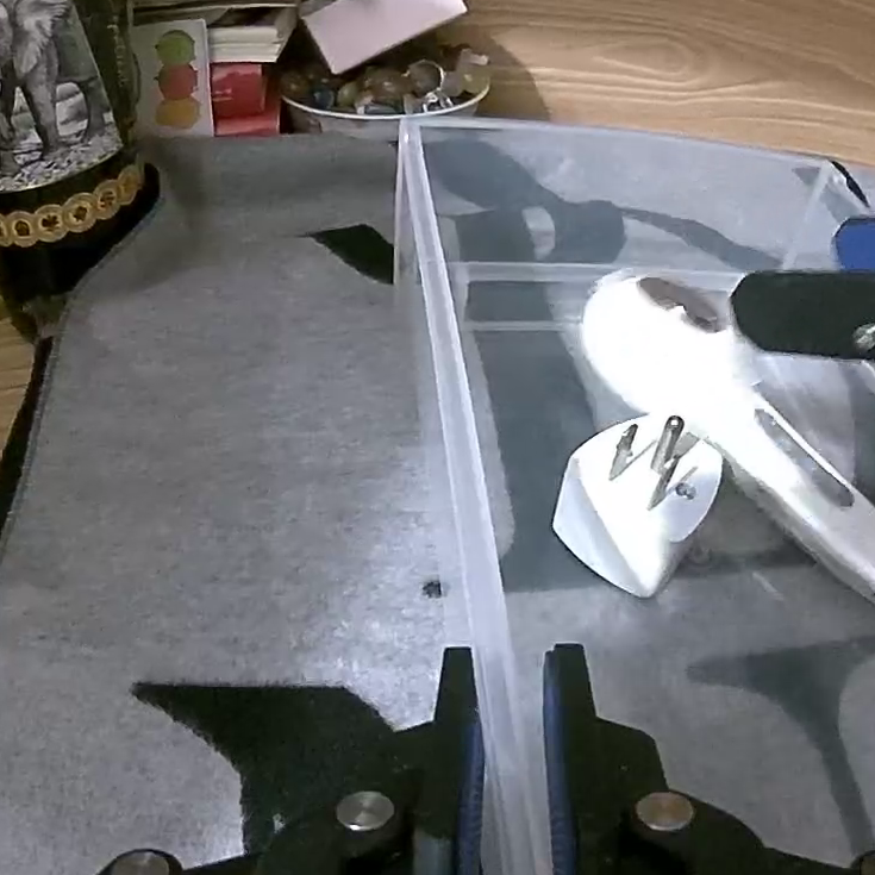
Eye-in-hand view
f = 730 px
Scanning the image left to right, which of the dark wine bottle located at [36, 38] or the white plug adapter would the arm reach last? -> The white plug adapter
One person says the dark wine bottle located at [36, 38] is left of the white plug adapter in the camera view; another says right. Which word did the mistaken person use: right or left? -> Right
